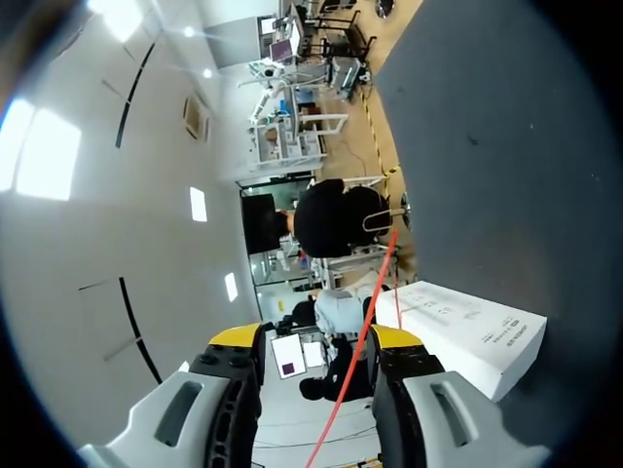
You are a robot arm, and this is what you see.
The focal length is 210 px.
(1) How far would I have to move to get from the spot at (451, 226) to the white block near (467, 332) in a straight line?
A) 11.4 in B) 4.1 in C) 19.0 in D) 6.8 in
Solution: D) 6.8 in
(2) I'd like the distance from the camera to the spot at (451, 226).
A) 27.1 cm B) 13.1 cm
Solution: A) 27.1 cm
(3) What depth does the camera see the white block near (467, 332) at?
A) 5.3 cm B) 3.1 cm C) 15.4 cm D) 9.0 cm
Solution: C) 15.4 cm
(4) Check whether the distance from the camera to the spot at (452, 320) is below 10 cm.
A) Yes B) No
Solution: B) No
